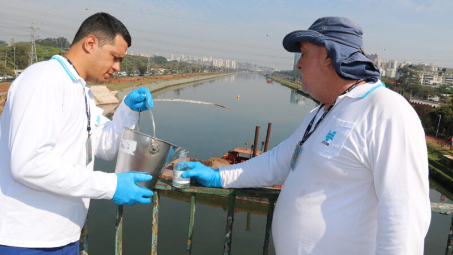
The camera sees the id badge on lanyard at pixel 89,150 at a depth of 1.56 m.
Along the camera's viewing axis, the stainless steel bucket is 1.57 m out.
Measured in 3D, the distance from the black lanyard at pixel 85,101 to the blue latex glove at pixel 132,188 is 0.40 m.
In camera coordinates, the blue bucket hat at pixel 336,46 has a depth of 1.40 m.
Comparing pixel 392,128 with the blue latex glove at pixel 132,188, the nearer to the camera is pixel 392,128.
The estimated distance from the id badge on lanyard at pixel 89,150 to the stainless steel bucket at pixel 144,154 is 0.23 m.
